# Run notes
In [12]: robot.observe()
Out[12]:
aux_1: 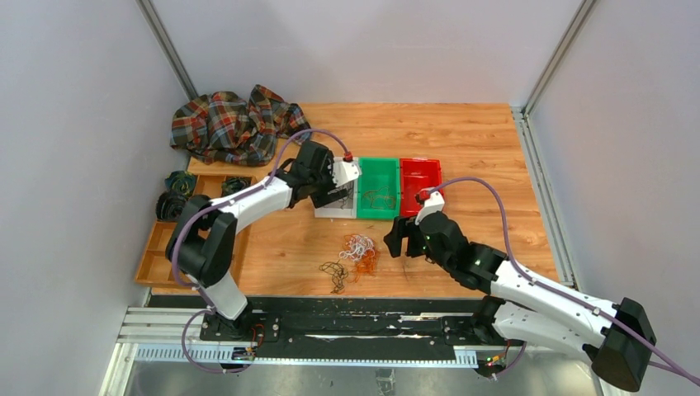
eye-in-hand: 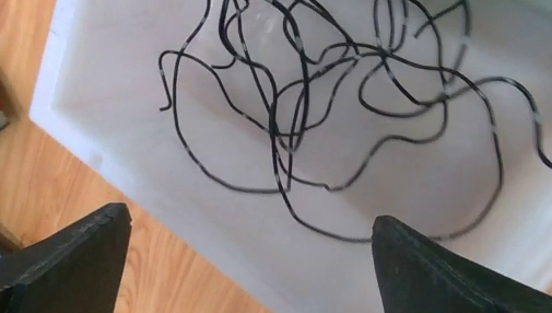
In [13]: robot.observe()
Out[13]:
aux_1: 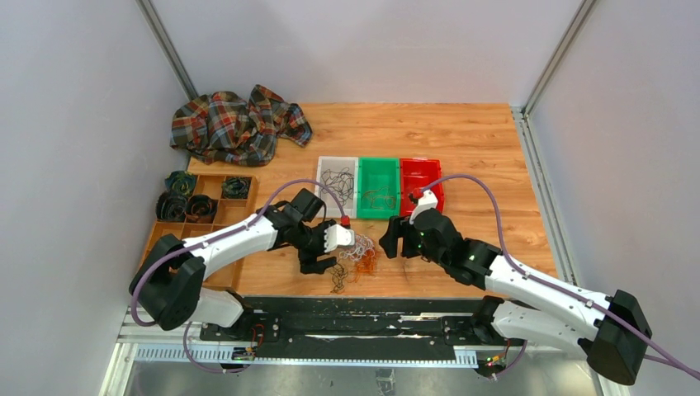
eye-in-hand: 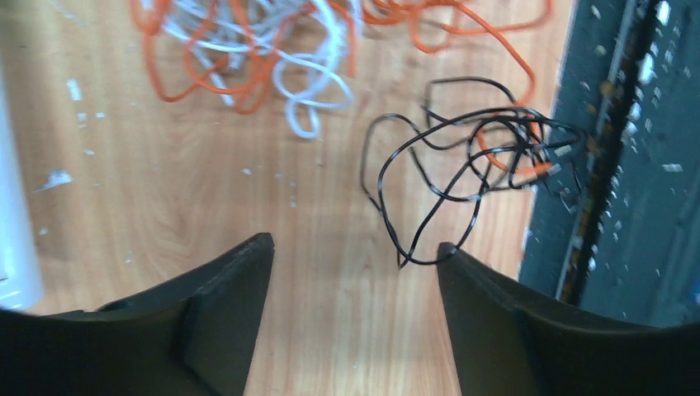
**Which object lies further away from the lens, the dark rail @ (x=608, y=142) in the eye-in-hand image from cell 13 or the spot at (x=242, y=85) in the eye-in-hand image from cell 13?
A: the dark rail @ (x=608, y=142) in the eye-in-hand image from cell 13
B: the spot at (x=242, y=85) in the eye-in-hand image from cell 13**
A

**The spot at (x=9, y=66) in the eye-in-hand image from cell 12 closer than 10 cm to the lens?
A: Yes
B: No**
B

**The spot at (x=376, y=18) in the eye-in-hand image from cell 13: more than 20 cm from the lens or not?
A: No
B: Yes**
A

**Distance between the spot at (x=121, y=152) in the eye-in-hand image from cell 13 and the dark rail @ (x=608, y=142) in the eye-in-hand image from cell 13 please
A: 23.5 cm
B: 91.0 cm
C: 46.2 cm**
A

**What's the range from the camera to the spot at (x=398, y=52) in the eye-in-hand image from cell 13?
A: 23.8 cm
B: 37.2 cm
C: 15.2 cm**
C

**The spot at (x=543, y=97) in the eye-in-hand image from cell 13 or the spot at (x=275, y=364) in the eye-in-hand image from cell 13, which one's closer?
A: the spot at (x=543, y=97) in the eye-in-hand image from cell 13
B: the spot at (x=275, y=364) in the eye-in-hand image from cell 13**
A

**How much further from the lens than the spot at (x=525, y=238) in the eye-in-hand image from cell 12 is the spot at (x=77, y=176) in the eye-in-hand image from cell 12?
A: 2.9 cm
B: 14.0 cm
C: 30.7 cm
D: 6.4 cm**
B

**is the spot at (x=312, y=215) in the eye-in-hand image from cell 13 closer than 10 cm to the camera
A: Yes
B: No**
B

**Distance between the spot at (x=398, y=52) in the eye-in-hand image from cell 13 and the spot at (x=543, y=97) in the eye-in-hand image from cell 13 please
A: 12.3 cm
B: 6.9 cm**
B

